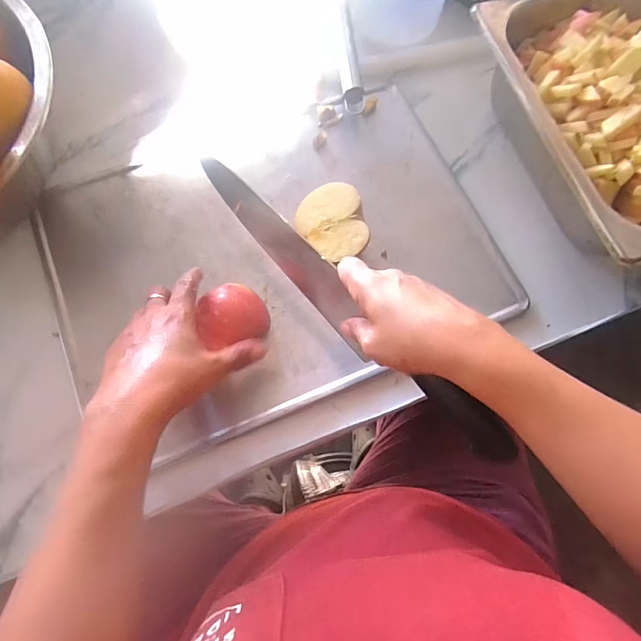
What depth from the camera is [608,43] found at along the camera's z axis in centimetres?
41.9

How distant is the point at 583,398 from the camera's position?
0.805 ft

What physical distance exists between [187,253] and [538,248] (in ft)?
1.253

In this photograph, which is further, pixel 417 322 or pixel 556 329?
pixel 556 329

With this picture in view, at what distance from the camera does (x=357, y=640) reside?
19.0 centimetres

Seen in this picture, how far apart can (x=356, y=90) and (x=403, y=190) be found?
0.129 metres

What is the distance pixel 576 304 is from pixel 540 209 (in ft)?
0.368

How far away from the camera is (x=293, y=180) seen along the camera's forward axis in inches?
19.27

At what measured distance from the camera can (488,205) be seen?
473 millimetres

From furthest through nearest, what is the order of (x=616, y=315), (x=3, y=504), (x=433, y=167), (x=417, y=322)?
(x=433, y=167) > (x=616, y=315) > (x=3, y=504) > (x=417, y=322)

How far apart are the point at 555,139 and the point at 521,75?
8.1 cm

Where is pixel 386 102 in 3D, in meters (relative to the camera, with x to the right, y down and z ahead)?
(0.081, -0.268, 0.512)

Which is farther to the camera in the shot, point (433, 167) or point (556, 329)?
point (433, 167)

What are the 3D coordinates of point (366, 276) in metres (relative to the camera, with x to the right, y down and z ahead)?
(0.034, -0.032, 0.308)

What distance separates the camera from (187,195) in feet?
1.526

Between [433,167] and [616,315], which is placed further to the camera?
[433,167]

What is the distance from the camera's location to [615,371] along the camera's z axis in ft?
4.661

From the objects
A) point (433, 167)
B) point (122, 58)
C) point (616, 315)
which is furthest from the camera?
point (122, 58)

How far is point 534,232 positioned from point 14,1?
0.579 metres

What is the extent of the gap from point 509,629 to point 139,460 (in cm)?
22.5

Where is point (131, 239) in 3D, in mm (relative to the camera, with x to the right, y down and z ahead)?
(-206, -88, 452)

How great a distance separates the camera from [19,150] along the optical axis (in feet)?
1.175

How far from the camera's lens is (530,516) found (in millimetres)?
416
